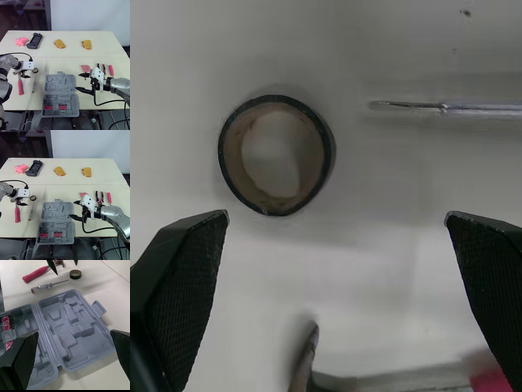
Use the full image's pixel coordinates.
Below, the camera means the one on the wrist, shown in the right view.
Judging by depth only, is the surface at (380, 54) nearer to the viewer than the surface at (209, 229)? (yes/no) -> no
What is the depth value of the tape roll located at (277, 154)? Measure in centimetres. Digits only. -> 12
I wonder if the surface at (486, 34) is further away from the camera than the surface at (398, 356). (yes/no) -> no
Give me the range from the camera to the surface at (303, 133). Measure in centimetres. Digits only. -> 12
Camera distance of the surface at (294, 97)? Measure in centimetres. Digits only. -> 12
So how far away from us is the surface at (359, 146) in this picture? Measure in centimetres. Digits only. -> 12
